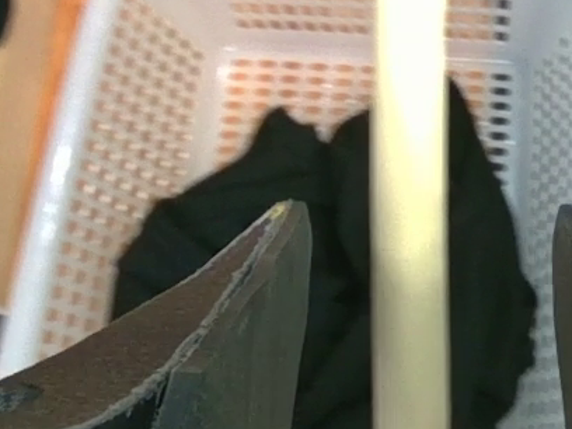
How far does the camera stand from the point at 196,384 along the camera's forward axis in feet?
0.28

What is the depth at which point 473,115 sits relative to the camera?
0.52 m

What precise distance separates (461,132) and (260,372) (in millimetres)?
408

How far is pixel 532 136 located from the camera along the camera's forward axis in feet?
1.64

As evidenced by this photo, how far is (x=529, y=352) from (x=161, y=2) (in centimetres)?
27.4

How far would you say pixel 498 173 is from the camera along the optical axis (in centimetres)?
51.1

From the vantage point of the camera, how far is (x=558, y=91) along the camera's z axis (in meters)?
0.47

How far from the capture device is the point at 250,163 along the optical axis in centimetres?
49.3

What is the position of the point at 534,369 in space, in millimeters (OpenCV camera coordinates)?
(124, 76, 445)

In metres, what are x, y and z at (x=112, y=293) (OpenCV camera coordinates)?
(-0.079, 0.036, 0.455)

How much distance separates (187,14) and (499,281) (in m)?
0.24

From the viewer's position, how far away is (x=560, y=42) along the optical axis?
18.55 inches

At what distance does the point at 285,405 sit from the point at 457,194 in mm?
353

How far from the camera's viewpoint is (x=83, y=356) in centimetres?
9.3

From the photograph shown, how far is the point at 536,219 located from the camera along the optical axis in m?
0.47

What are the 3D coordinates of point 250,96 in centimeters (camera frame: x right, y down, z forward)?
(-1.9, -7.2, 55.6)
